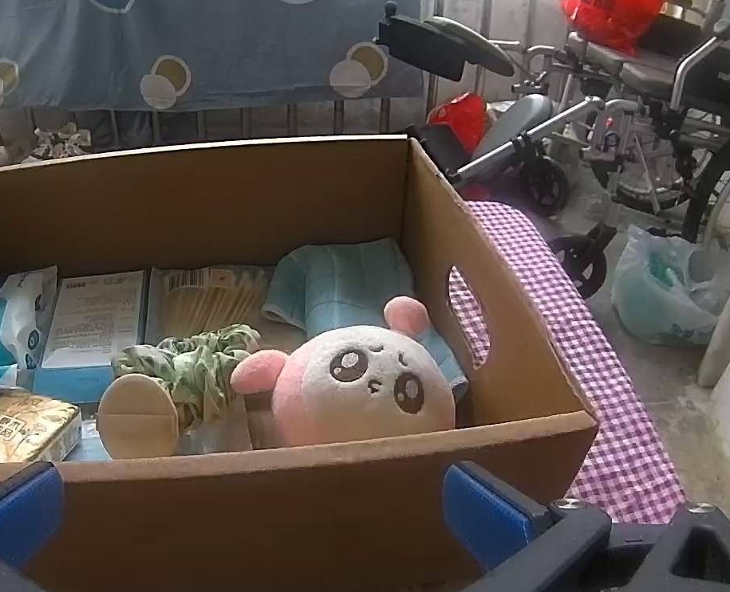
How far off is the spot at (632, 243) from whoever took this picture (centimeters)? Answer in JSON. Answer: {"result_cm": 117.0}
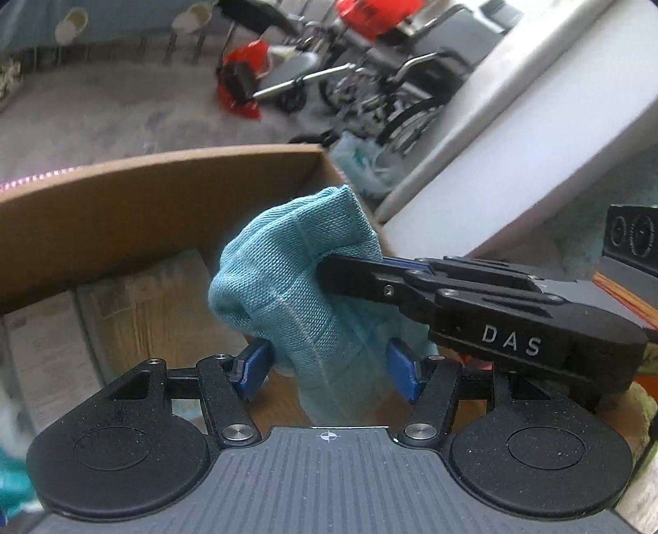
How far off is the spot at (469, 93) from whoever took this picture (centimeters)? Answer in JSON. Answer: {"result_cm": 77.6}
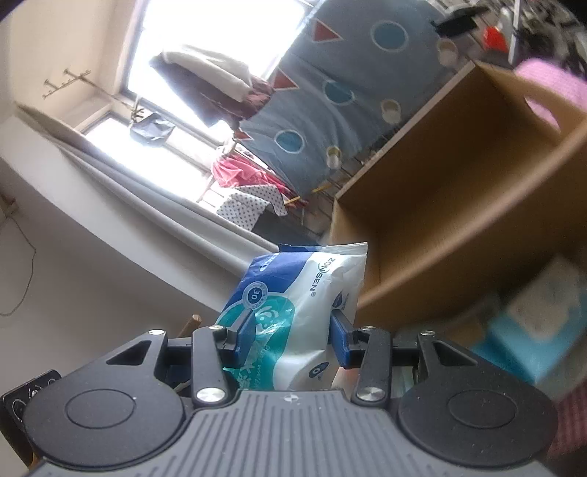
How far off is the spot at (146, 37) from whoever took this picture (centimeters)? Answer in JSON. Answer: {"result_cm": 147.1}
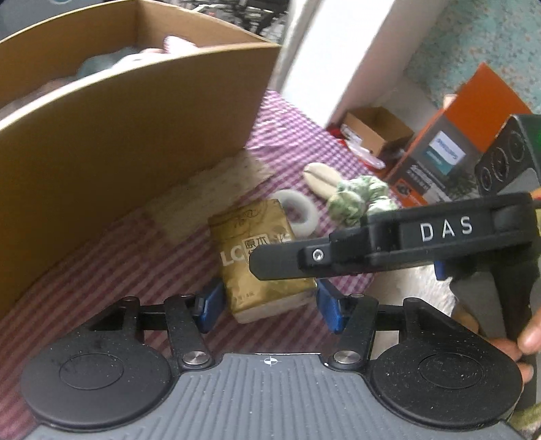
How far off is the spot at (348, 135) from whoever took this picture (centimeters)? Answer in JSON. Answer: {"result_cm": 96.9}
